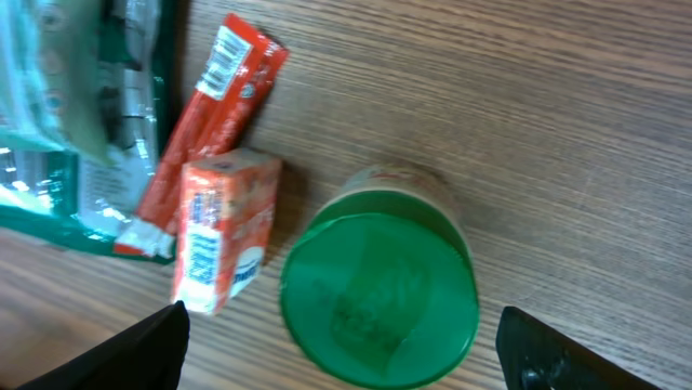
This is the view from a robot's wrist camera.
the green packet at (68, 195) depth along approach from the fingertips (metres)	0.13
the green packet at (68, 195) left or right of hand	left
Euclidean distance to the green-lidded jar at (381, 297) from fingertips (metres)	0.02
